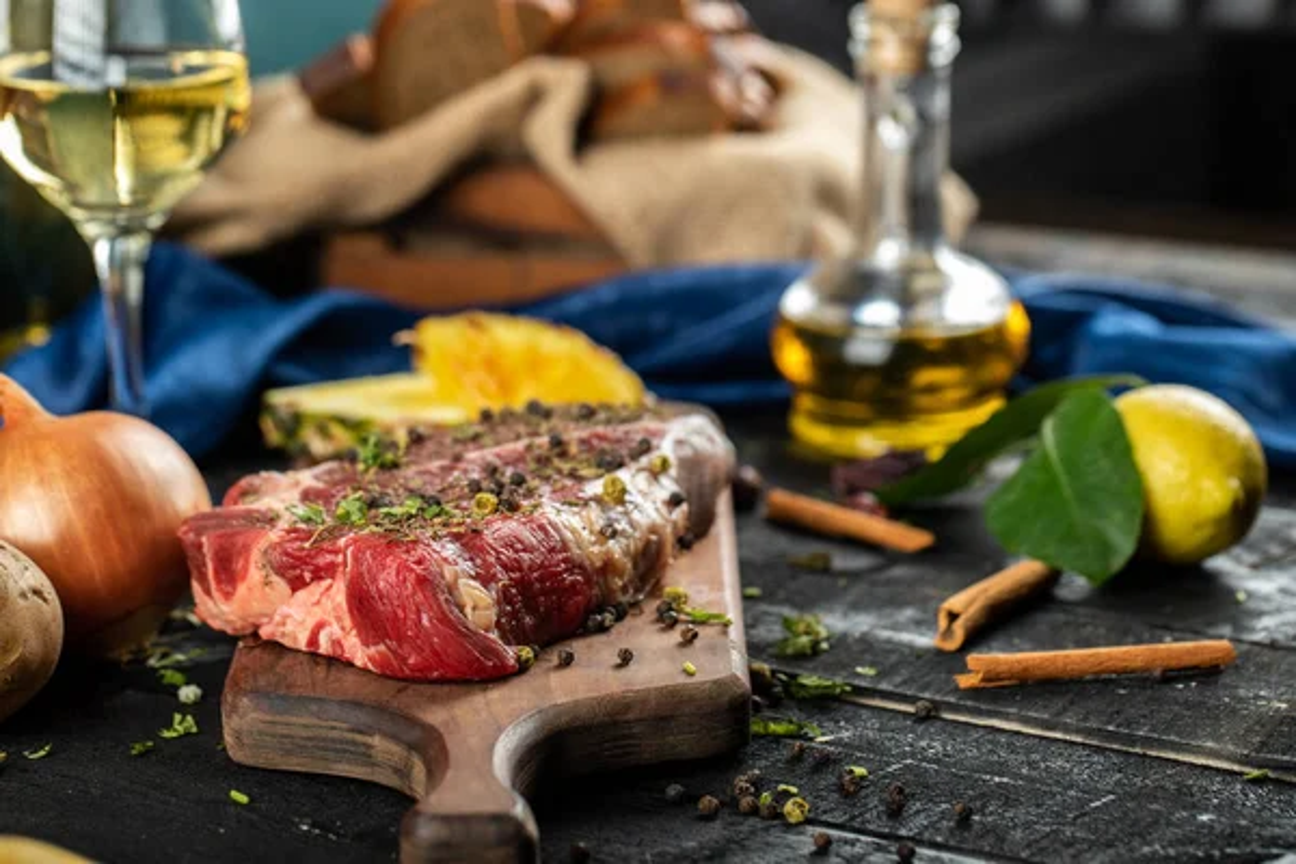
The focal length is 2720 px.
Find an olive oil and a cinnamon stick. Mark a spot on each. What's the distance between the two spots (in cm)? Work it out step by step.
Olive oil: at (895, 383), depth ≈ 93.4 cm
Cinnamon stick: at (1094, 662), depth ≈ 77.3 cm
Offset in the image plane ≈ 9.2 cm
Depth offset = 93.4 − 77.3 = 16.1 cm
Distance = √(offset in the image plane² + depth offset²) = √(9.2² + 16.1²) = 18.5 cm
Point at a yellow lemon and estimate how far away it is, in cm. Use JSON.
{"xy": [1193, 471], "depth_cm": 82.9}
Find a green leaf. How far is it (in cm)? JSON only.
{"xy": [994, 439], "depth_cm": 88.7}
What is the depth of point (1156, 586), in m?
0.838
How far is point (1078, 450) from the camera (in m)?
0.832
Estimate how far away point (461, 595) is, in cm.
72.0
